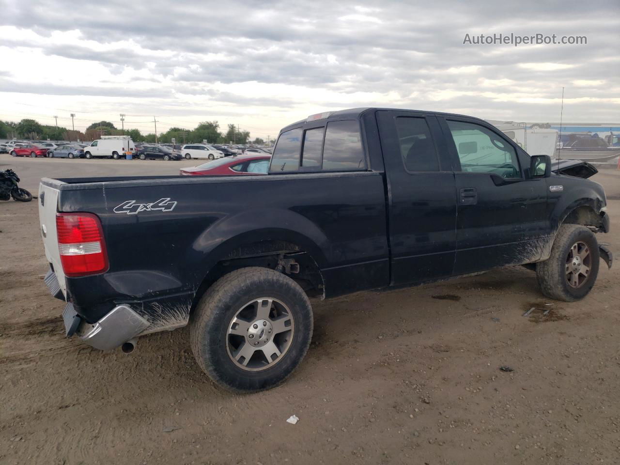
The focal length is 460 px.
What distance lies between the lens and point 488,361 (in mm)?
3752

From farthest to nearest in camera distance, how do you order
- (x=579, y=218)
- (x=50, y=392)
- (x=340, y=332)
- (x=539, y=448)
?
(x=579, y=218) > (x=340, y=332) > (x=50, y=392) > (x=539, y=448)

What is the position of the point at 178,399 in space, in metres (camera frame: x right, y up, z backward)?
(-0.92, -1.17, -3.25)

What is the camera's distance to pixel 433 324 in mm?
4531

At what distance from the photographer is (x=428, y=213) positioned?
394 cm

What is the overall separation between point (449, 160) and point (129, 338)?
300 cm

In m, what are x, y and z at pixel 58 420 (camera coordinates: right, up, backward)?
(-1.63, -1.21, -3.00)

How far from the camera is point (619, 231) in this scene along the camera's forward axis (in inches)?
360

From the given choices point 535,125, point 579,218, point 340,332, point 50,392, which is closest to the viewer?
point 50,392

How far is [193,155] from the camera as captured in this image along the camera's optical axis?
4897 centimetres

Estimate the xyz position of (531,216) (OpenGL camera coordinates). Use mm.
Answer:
(2204, 162, -4629)

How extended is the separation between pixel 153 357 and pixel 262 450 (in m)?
1.58

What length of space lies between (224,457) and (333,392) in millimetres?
942

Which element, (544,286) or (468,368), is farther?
(544,286)

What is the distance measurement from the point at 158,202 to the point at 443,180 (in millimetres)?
2417

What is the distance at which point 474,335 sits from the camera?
4.26 m

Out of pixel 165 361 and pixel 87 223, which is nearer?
pixel 87 223

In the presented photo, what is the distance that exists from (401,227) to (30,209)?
11656 mm

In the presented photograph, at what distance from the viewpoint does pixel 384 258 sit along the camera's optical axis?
379cm

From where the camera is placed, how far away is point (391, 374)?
3.54 meters

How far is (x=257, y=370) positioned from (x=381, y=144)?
2.05m

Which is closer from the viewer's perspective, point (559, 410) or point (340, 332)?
point (559, 410)

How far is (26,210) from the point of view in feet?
39.1
